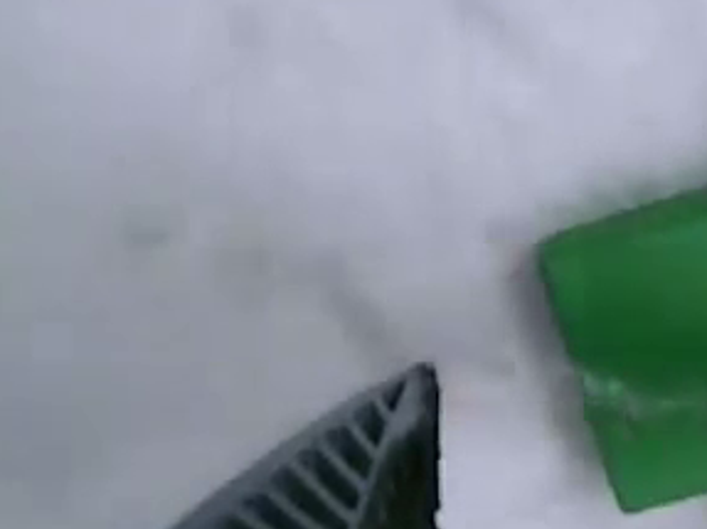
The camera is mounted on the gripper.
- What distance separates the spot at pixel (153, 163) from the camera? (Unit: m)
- Approx. 0.137 m
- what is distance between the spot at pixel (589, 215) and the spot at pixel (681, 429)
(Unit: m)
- Approx. 0.028 m
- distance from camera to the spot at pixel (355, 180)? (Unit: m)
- Approx. 0.134 m
